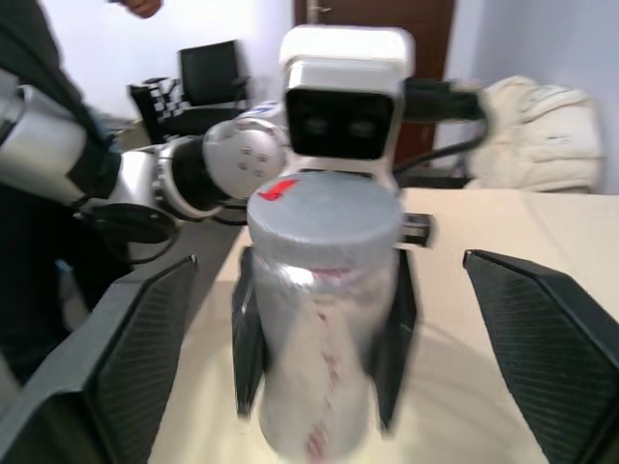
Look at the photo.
Depth estimate for the spot at pixel (71, 161), please. Answer in m. Number only.
0.264

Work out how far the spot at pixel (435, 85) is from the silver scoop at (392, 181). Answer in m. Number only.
Not in this picture.

Find the jar and give the pixel.
(319, 320)

